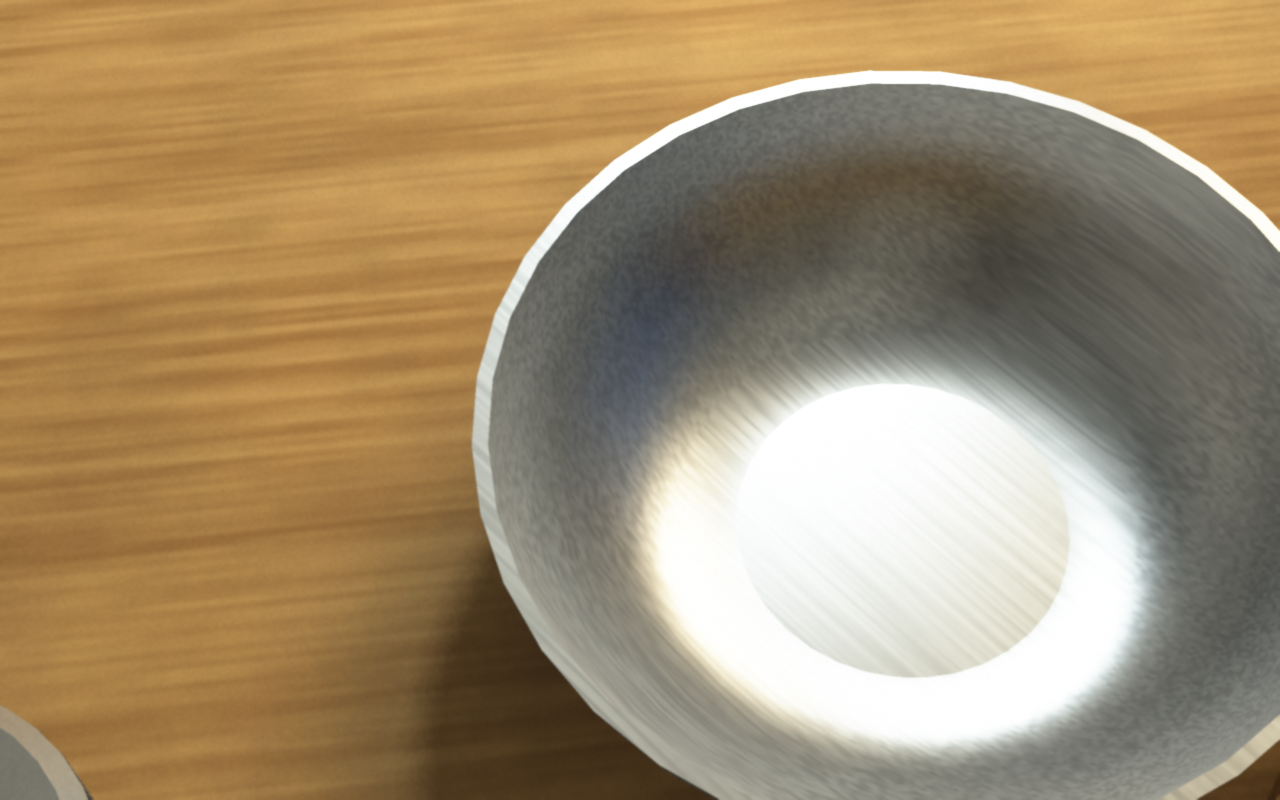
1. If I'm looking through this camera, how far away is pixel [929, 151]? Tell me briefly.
The depth is 16.6 inches.
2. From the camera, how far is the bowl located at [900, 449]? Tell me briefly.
It's about 16.3 inches away.
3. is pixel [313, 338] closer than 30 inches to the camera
yes
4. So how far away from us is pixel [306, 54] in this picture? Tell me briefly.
Approximately 18.9 inches.
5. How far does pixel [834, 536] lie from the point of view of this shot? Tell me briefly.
Approximately 15.9 inches.
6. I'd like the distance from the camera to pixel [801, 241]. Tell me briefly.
It's about 16.8 inches away.
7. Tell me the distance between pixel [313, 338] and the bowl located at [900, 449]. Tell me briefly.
5.1 inches
